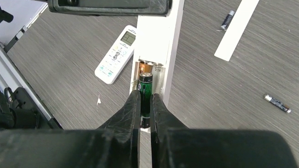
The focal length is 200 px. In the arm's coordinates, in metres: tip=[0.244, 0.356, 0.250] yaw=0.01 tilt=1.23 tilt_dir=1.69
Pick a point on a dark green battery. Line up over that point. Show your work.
Dark green battery: at (145, 86)
Spot straight below the gripper: (186, 123)
Error right in the picture: about 0.003 m
Error up in the picture: about 0.004 m
Picture right, in the arm's axes = (cos(yaw), sin(yaw)) = (cos(0.01), sin(0.01)) = (1.000, 0.010)
Picture up, in the arm's axes = (-sin(yaw), cos(yaw)) = (-0.010, 1.000)
Move = error right * picture right + error up * picture up = 0.003 * (1.000, 0.010) + 0.004 * (-0.010, 1.000) = (0.003, 0.004) m
New position = tip + move = (0.244, 0.356) + (0.003, 0.004) = (0.247, 0.360) m
Distance to move = sqrt(0.003^2 + 0.004^2) = 0.005 m
Lined up before the move (within 0.02 m)? 0.005 < 0.02, so yes
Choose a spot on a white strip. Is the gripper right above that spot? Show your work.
White strip: at (238, 25)
Spot straight below the gripper: (186, 123)
Error right in the picture: about 0.112 m
Error up in the picture: about 0.181 m
Picture right, in the arm's axes = (cos(yaw), sin(yaw)) = (cos(0.01), sin(0.01)) = (1.000, 0.010)
Picture up, in the arm's axes = (-sin(yaw), cos(yaw)) = (-0.010, 1.000)
Move = error right * picture right + error up * picture up = 0.112 * (1.000, 0.010) + 0.181 * (-0.010, 1.000) = (0.110, 0.182) m
New position = tip + move = (0.244, 0.356) + (0.110, 0.182) = (0.354, 0.538) m
Distance to move = sqrt(0.110^2 + 0.182^2) = 0.213 m
Lined up (within 0.02 m)? 0.213 >= 0.02, so no
